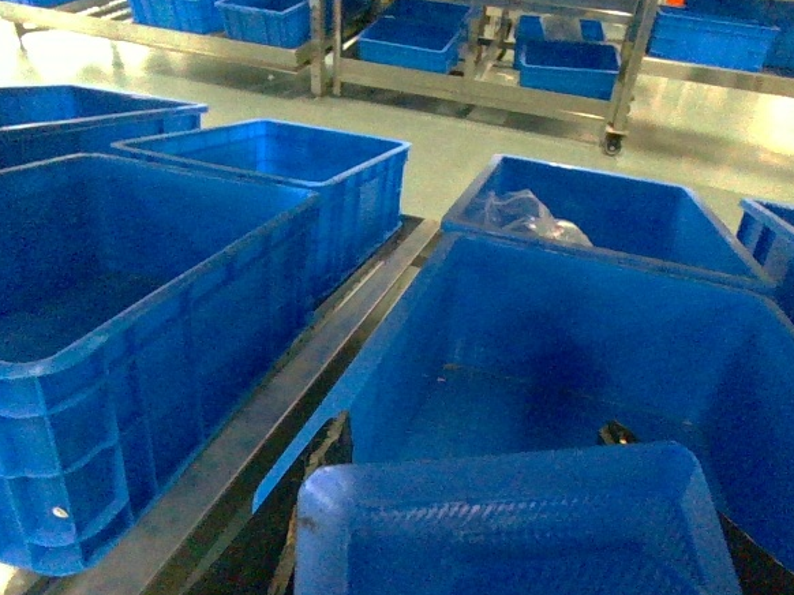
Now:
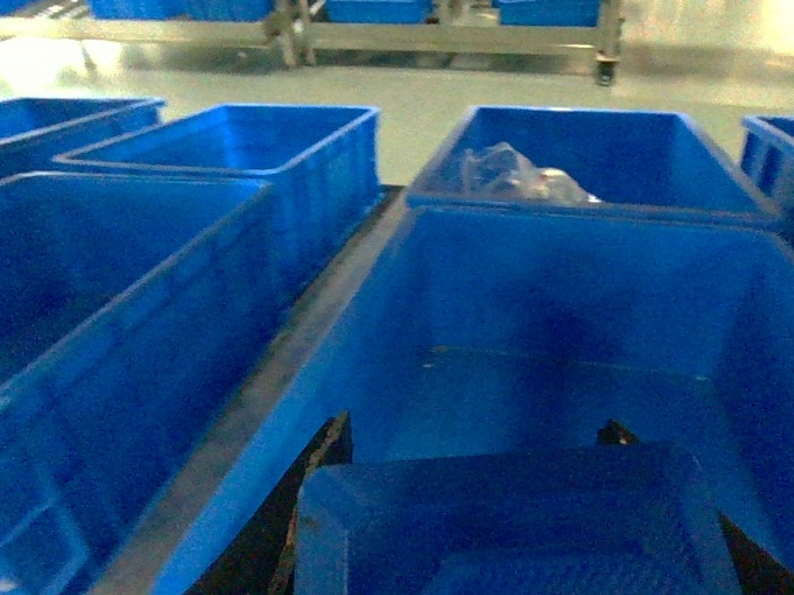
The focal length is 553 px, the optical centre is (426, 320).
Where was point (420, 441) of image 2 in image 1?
[431, 445]
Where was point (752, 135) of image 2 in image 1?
[748, 215]
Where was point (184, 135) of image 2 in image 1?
[225, 142]
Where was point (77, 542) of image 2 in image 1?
[123, 485]
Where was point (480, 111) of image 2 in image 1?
[503, 159]
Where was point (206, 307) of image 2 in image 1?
[251, 295]
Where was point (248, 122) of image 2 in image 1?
[284, 138]
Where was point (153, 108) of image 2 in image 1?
[195, 113]
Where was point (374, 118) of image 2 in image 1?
[406, 151]
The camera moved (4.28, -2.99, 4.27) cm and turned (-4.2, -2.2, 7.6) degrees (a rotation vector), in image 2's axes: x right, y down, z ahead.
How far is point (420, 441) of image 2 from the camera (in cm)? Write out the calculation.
Same point in image 1: (431, 445)
Lens distortion: small
Corrected for the turn = (431, 445) rotated by (4.2, 2.2, -7.6) degrees = (466, 400)
Disparity in x = 466 - 420 = 46 px
Pixels from centre = 466 - 426 = 40 px
Depth = (focal length × move right - pixels from centre × move ahead) / disparity = (553 × 4.28 - 40 × 4.27) / 46 = (2366.84 - 170.8) / 46 = 2196.04 / 46 = 47.7 cm
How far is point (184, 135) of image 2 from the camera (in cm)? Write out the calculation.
Same point in image 1: (225, 142)
Lens distortion: small
Corrected for the turn = (225, 142) rotated by (4.2, 2.2, -7.6) degrees = (219, 127)
Disparity in x = 219 - 184 = 35 px
Pixels from centre = 219 - 426 = -207 px
Depth = (focal length × move right - pixels from centre × move ahead) / disparity = (553 × 4.28 - (-207) × 4.27) / 35 = (2366.84 - (-883.89)) / 35 = 3250.73 / 35 = 92.9 cm
